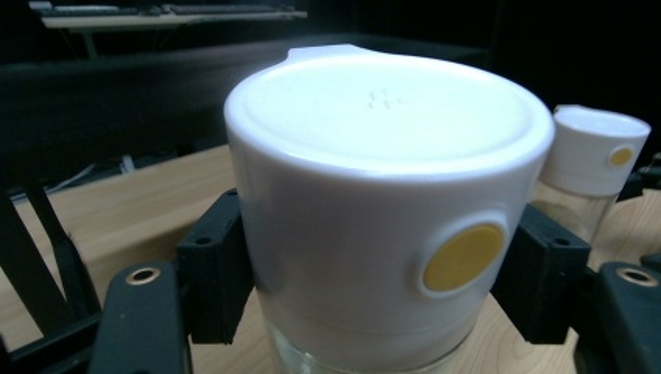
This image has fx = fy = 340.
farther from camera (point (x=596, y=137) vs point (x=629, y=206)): point (x=629, y=206)
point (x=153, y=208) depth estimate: 0.299 m
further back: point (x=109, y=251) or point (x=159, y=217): point (x=159, y=217)
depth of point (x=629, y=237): 0.273 m
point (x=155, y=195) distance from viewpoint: 0.318 m
